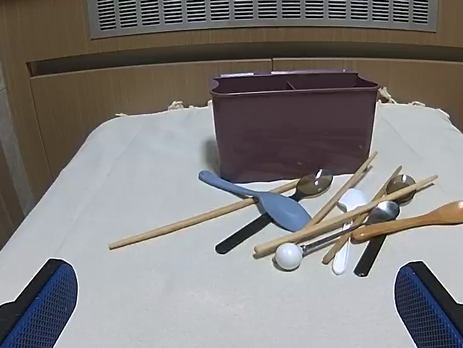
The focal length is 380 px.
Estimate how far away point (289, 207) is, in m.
0.353
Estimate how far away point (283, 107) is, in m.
0.389
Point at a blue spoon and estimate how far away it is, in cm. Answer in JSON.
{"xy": [264, 202], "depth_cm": 36.2}
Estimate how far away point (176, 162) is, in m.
0.475
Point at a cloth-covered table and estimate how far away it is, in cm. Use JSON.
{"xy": [209, 324], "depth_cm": 24.6}
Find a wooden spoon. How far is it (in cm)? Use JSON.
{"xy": [417, 220], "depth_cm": 32.8}
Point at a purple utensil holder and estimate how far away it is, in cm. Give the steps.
Location: (293, 123)
Endpoints: (214, 130), (374, 118)
Apparent size = √((374 - 214)² + (130 - 118)²) = 160 px
Actual size ≈ 18.0 cm
Distance from the camera = focal length × actual size / apparent size = 380 × 18.0 / 160 = 42.8 cm
